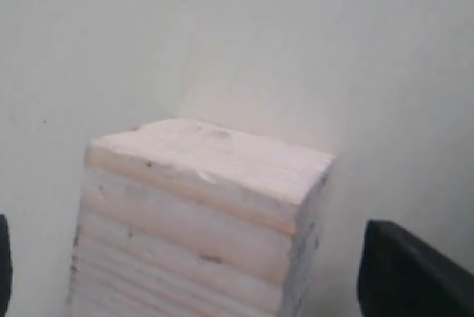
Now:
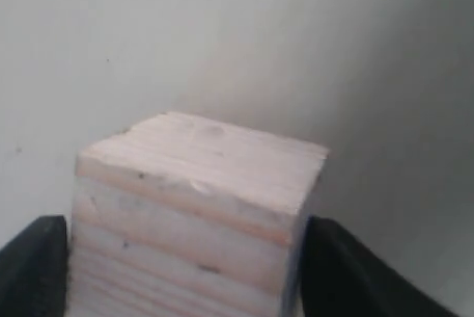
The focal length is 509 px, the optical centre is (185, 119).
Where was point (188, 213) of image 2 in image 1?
moved
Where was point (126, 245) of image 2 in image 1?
moved
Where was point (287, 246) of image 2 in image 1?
moved
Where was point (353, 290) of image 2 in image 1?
on the gripper
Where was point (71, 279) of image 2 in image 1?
moved
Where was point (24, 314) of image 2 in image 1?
on the gripper
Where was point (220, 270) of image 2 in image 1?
moved
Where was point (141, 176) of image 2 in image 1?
moved
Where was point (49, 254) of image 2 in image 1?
on the gripper
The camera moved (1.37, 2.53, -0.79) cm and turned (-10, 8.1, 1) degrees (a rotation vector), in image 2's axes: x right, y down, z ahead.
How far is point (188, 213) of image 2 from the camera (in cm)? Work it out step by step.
Same point in image 1: it moved, so can't triangulate
Depth ~ 10.0 cm
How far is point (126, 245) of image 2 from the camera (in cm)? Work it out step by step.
Same point in image 1: it moved, so can't triangulate
Depth ~ 10.6 cm
